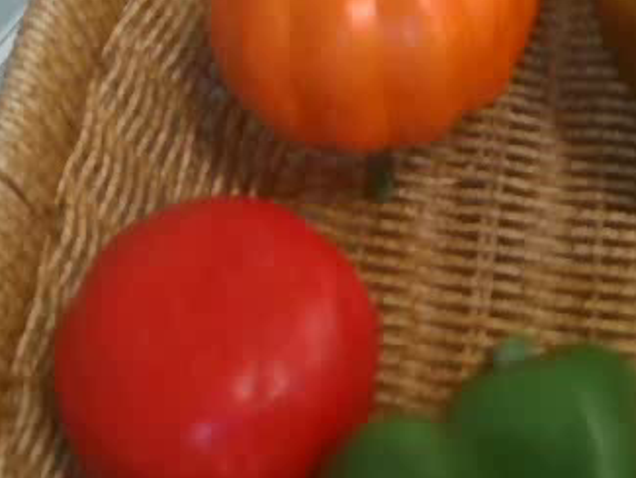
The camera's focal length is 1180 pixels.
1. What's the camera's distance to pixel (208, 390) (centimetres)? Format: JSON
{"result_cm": 24.0}
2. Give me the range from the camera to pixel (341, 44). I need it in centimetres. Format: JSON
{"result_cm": 27.3}
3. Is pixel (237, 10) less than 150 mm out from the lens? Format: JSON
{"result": false}
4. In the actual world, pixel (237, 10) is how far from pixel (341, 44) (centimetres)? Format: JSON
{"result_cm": 2.9}
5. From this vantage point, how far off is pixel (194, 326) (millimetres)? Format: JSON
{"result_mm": 247}
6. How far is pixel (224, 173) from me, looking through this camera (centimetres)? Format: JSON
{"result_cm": 33.1}
